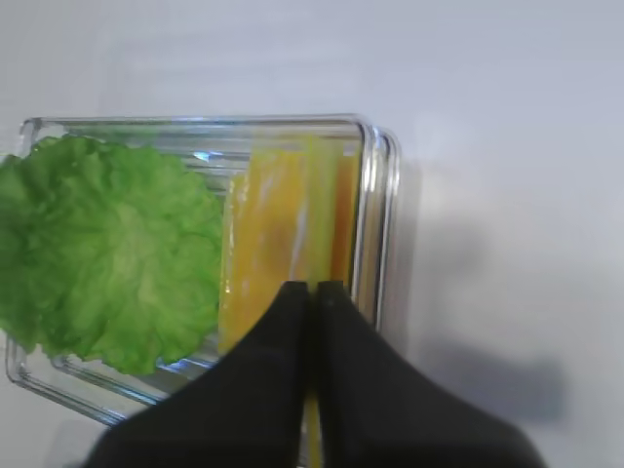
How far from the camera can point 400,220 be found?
0.22 m

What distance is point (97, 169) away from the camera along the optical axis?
25.8 centimetres

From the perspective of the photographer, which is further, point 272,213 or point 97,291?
point 97,291

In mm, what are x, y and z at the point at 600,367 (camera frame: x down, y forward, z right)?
(56, 183, 109)

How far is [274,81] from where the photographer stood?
25.8 centimetres

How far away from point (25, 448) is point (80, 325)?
7.06 inches

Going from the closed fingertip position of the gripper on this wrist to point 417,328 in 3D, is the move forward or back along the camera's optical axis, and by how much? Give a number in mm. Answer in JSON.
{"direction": "forward", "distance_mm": 95}

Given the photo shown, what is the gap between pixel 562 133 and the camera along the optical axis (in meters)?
0.19

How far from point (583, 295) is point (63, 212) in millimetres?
246

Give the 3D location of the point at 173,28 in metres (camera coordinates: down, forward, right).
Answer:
(-0.117, 0.295, -0.087)

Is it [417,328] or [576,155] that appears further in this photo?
[417,328]

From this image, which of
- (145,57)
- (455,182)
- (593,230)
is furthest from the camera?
(145,57)

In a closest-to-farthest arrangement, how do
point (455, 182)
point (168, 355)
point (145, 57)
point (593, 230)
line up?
1. point (593, 230)
2. point (455, 182)
3. point (168, 355)
4. point (145, 57)

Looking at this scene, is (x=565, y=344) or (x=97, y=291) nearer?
(x=565, y=344)

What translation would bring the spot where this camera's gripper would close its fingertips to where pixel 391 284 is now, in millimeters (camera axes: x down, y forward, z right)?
(5, 100, 36)

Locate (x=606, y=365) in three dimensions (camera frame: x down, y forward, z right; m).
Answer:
(0.055, 0.182, 0.111)

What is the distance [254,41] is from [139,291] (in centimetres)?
14.9

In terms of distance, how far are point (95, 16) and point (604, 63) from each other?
12.23 inches

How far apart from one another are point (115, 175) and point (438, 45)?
0.18 metres

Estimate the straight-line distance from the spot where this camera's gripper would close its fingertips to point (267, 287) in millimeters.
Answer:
90

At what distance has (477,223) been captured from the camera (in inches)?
8.11

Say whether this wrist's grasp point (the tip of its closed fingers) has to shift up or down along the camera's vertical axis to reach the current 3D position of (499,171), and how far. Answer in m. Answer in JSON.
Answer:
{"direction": "up", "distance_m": 0.046}

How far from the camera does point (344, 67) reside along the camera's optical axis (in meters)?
0.24

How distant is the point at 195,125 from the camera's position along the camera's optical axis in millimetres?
249

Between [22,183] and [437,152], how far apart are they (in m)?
0.20

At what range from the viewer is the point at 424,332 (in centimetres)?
21.6

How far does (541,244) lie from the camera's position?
0.19 meters
